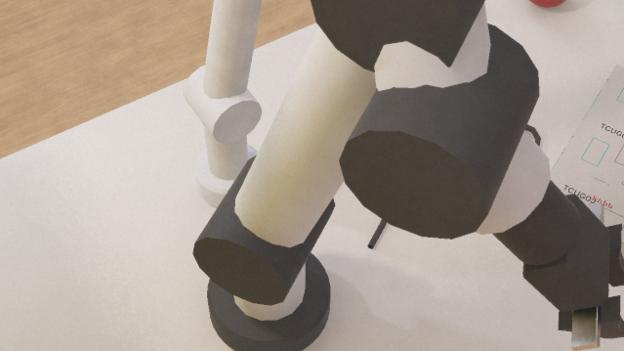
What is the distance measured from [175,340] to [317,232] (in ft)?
0.67

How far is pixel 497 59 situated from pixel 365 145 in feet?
0.31

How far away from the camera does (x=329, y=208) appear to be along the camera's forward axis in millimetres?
885

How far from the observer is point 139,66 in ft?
6.74

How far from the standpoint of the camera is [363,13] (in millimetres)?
551

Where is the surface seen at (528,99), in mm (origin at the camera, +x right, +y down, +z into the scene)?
(131, -46, 589)

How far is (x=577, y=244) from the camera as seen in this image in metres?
0.66

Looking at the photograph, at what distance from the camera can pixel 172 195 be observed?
3.526 ft

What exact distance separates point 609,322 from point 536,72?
7.67 inches

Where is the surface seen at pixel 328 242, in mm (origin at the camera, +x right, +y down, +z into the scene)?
(18, 71, 1038)

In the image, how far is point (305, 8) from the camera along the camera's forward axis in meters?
2.17

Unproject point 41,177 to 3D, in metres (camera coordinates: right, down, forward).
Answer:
(-0.299, 0.002, 1.088)

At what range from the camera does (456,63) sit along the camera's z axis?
55.4 cm

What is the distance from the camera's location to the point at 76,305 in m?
0.99

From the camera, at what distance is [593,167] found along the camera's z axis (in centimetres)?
107.4
